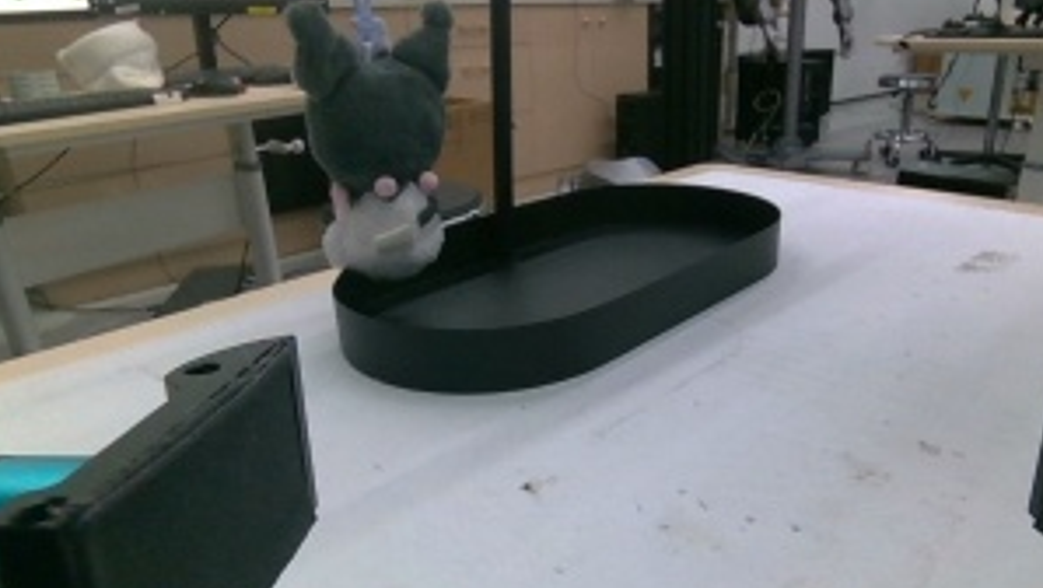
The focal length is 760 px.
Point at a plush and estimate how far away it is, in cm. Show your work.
Location: (376, 89)
Edge pixels: (370, 52), (375, 276)
Span in pixels = √((375 - 370)² + (276 - 52)²) = 224 px
Real span ≈ 10.3 cm
Distance from the camera = focal length · real span / span in pixels = 760 · 10.3 / 224 = 34.9 cm
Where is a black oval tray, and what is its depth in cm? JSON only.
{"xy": [572, 274], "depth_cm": 46.3}
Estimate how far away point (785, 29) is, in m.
3.578
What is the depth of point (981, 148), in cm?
354.1
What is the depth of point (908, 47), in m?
1.951
